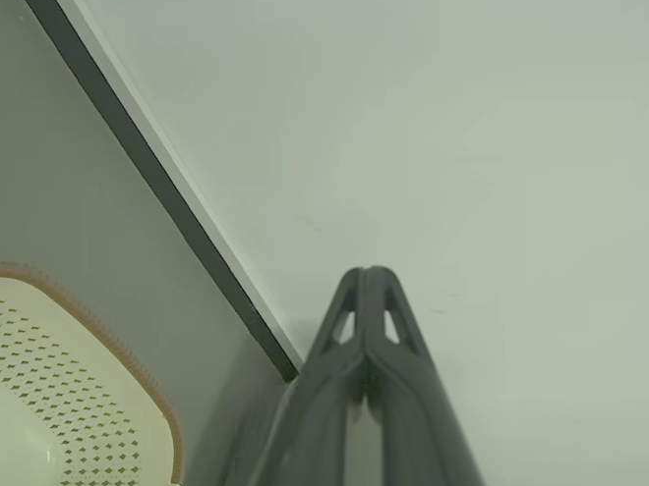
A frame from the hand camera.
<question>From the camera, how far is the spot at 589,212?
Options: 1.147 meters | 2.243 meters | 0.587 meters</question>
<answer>0.587 meters</answer>
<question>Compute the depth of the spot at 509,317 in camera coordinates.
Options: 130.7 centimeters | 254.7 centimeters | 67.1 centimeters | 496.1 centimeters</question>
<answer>67.1 centimeters</answer>
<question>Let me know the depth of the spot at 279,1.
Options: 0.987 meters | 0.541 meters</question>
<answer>0.541 meters</answer>
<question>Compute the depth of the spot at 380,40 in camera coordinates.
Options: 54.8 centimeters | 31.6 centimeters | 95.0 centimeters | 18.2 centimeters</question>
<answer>54.8 centimeters</answer>
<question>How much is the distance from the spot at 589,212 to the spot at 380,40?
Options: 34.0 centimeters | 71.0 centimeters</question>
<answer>34.0 centimeters</answer>
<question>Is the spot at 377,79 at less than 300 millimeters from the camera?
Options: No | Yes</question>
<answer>No</answer>
